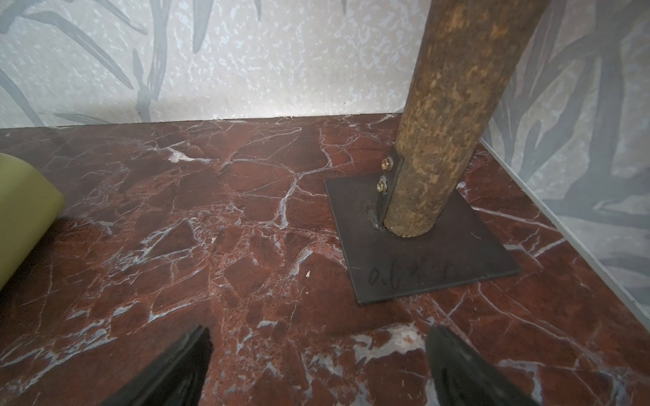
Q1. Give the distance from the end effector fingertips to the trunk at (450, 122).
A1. About 13.3 centimeters straight-line.

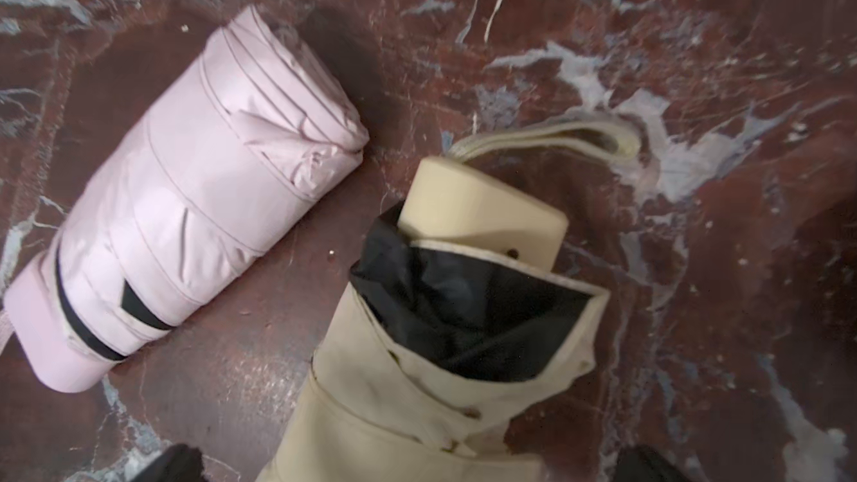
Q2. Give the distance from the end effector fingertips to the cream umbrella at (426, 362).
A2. About 2.0 centimeters straight-line.

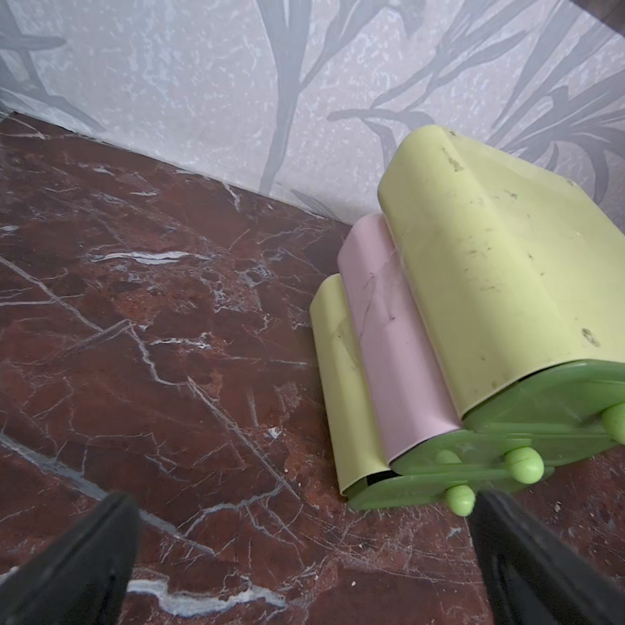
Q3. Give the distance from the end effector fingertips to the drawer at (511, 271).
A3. About 15.2 centimeters straight-line.

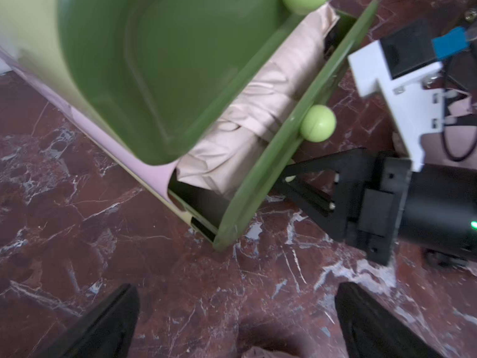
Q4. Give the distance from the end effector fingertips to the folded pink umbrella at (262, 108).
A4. About 9.6 centimeters straight-line.

